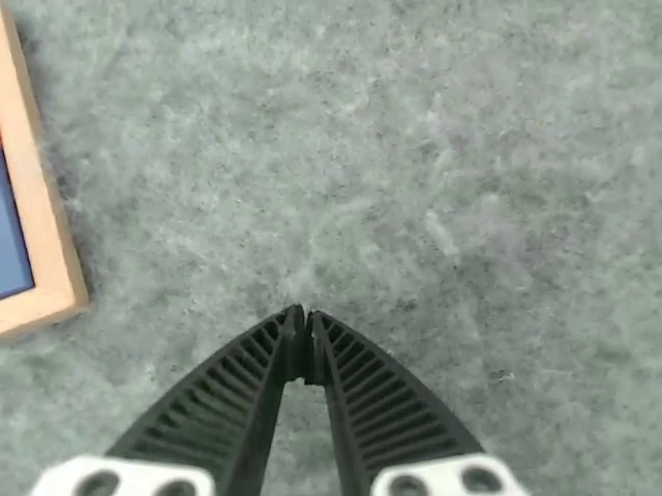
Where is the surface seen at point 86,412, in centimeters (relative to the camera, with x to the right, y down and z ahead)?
(-7.1, 5.1, 14.1)

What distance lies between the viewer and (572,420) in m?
0.140

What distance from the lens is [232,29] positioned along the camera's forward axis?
0.586 ft

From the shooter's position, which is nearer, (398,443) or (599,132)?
(398,443)

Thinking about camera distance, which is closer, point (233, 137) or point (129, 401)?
point (129, 401)

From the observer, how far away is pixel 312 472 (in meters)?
0.134

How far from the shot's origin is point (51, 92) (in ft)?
0.562

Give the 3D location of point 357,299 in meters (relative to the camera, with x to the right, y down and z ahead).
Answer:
(0.010, 0.018, 0.149)

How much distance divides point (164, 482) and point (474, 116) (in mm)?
147

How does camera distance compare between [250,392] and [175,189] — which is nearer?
[250,392]

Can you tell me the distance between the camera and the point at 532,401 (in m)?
0.142

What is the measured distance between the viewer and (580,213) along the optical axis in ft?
0.515

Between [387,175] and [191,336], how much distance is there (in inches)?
3.27

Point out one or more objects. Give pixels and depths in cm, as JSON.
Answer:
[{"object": "grey felt table cover", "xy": [414, 155], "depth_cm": 16.3}]

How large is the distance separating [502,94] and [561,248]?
5.9 cm

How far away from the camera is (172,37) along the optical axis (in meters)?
0.178

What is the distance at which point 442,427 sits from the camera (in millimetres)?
88

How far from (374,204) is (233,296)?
0.056m
